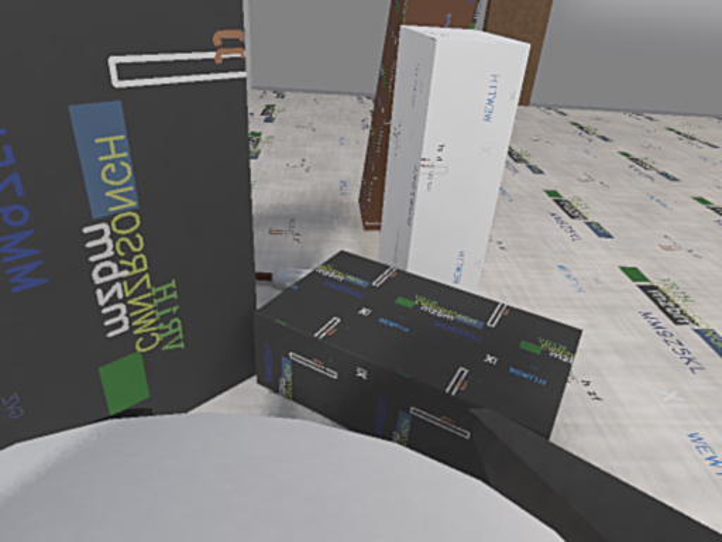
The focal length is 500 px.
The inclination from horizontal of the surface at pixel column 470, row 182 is 90°.
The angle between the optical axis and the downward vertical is 60°.
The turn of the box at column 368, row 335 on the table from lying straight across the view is 30°.
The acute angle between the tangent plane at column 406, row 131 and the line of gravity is 0°.
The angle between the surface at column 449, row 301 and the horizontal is 0°.
